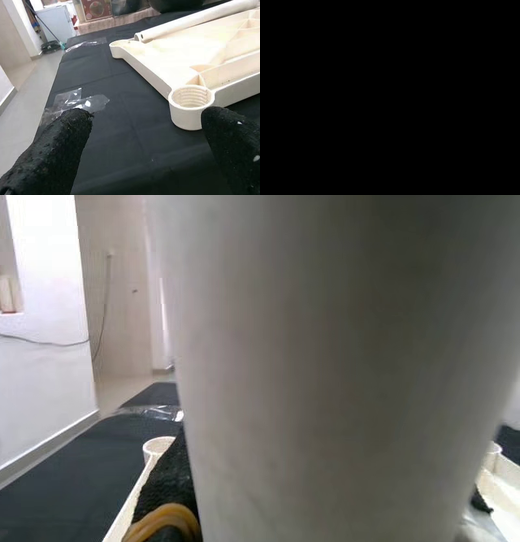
(1) The point at (151,114) and the point at (194,97): which is further from the camera?
(1) the point at (194,97) (2) the point at (151,114)
Solution: (2)
(2) I want to know how far the point at (255,17) is from the camera.
(1) 21 in (2) 81 in (3) 10 in (4) 41 in
Solution: (1)
(3) Which one is more in the foreground, the point at (76,86) or the point at (205,21)?
(1) the point at (76,86) (2) the point at (205,21)
Solution: (1)
(4) Depth of the point at (53,93) from the viewer?
(1) 9 in (2) 16 in
Solution: (2)
